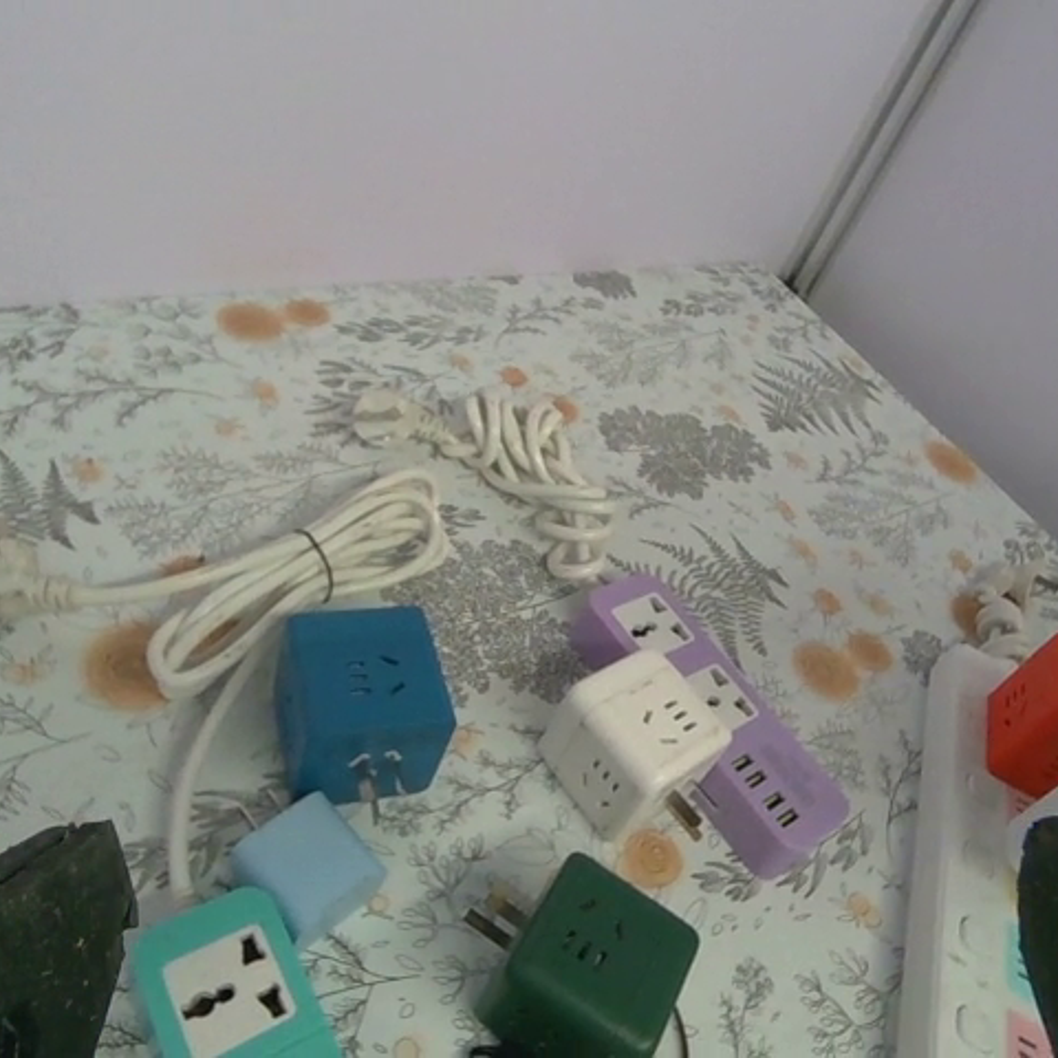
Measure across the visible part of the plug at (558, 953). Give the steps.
Actual size ≈ 8.1 cm
Opposite edges: (468, 918), (675, 1000)
Size in pixels = √((675 - 468)² + (1000 - 918)²) = 223 px
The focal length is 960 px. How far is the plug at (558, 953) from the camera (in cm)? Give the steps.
Depth = focal length × actual size / size in pixels = 960 × 8.1 / 223 = 34.9 cm
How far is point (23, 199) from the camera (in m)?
0.505
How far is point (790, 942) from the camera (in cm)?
42.1
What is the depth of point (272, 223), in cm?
59.7
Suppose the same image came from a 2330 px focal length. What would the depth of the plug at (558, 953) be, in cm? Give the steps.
Depth = focal length × actual size / size in pixels = 2330 × 8.1 / 223 = 84.6 cm
